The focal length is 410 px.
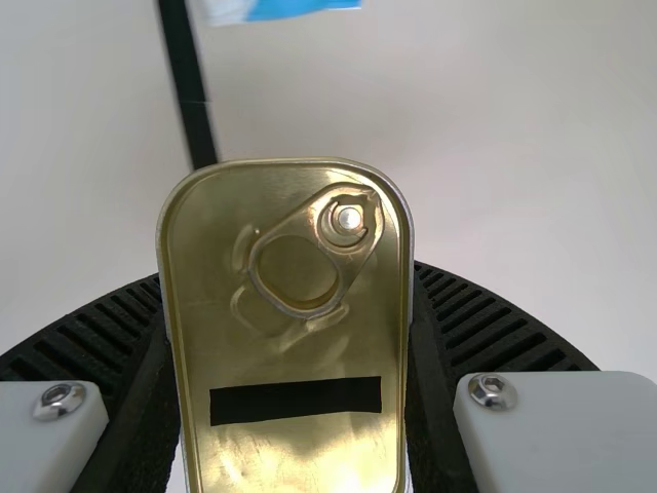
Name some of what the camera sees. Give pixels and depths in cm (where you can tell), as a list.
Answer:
- short black strip [296, 402]: 9.1 cm
- pull ring [299, 271]

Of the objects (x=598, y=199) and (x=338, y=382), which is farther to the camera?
(x=598, y=199)

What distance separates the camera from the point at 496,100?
9.37 inches

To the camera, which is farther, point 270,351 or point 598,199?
point 598,199

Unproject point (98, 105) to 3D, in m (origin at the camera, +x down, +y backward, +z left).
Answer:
(-0.088, -0.250, 0.145)

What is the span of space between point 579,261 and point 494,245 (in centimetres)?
5.1

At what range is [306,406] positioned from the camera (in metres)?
0.09

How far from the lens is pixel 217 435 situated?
91 millimetres

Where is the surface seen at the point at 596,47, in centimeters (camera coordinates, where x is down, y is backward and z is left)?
(-11.7, -23.6, -15.8)

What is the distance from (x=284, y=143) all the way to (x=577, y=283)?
0.633 ft

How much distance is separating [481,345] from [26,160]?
29.0 cm

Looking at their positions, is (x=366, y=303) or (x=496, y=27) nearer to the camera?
(x=366, y=303)

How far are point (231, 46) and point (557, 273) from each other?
0.785ft

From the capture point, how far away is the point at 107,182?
0.25 m

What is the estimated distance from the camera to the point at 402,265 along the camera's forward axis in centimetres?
8.8

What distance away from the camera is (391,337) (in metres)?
0.09

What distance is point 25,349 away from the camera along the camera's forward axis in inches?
2.98

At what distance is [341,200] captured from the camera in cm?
8.5
